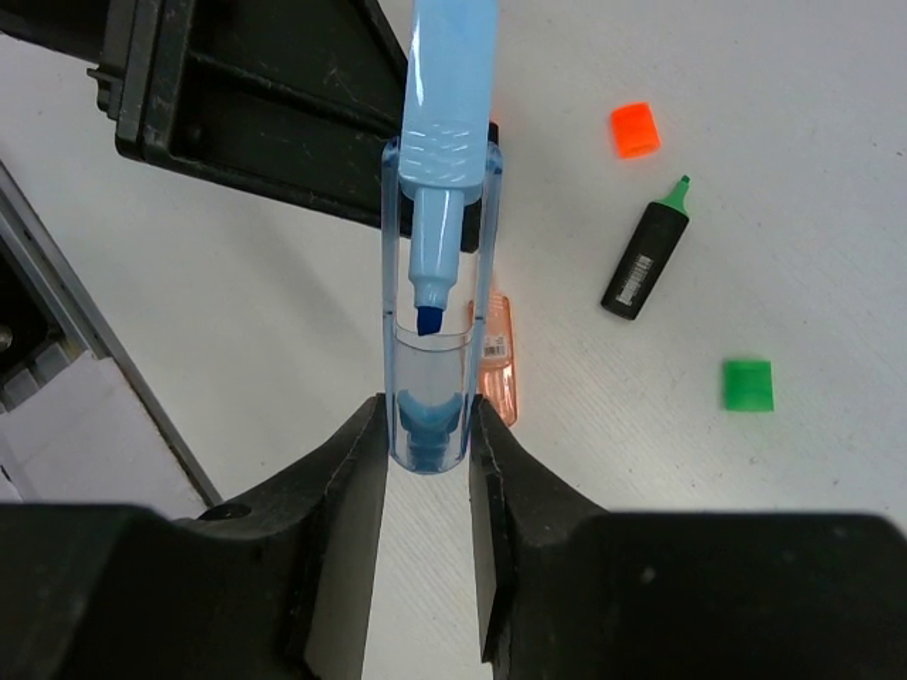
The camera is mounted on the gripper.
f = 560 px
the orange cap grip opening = 2.5 cm
